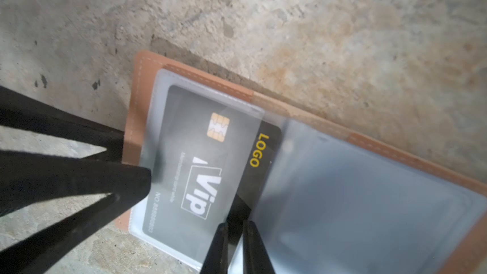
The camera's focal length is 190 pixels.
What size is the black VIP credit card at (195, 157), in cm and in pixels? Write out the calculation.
True size ~ 8.6 cm
Edge pixels: (162, 243), (217, 102)
Size in pixels = sqrt((217 - 162)**2 + (243 - 102)**2) = 151 px
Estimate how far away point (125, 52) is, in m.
0.107
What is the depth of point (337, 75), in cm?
7.9
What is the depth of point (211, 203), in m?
0.100
